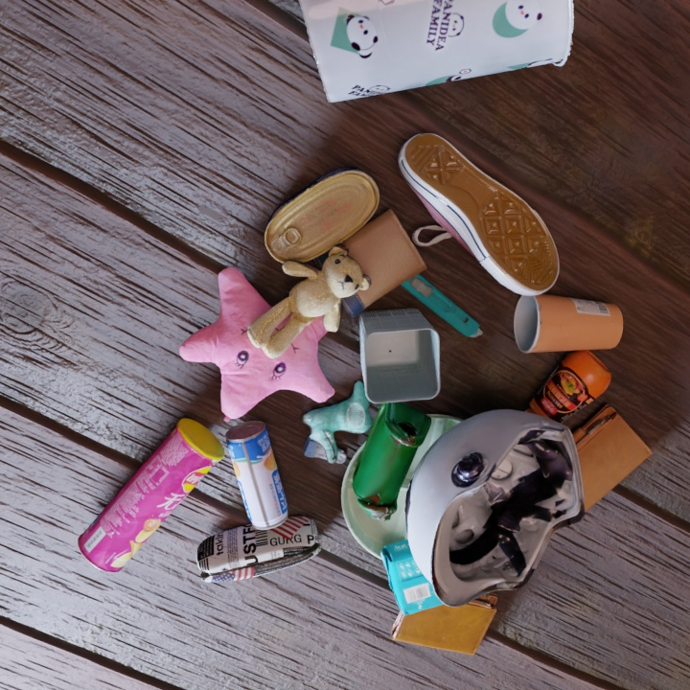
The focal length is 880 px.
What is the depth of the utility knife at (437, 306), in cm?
111.6
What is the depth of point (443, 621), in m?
1.241
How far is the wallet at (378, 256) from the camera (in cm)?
107.3
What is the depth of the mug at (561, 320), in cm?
112.5
